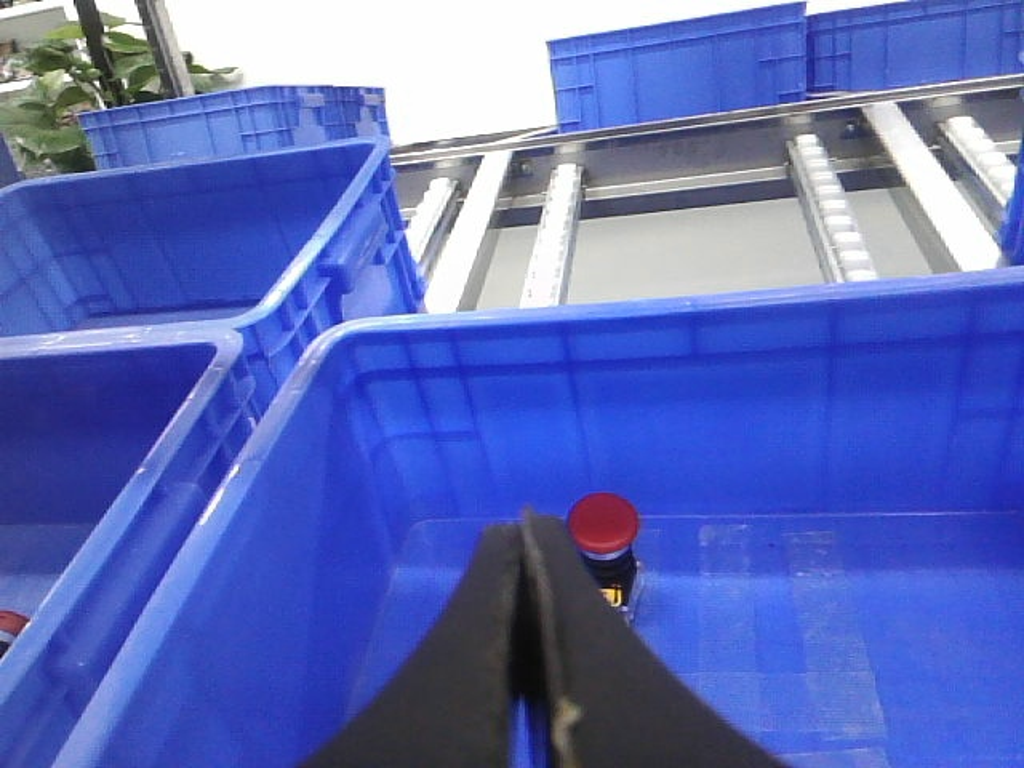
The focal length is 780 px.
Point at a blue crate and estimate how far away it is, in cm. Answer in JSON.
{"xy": [226, 124], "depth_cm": 140.9}
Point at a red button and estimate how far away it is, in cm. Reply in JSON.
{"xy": [602, 519], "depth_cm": 40.8}
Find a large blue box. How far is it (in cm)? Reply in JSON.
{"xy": [279, 247], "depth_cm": 77.3}
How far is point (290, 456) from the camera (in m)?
0.39
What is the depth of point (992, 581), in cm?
41.9
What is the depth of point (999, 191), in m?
0.74
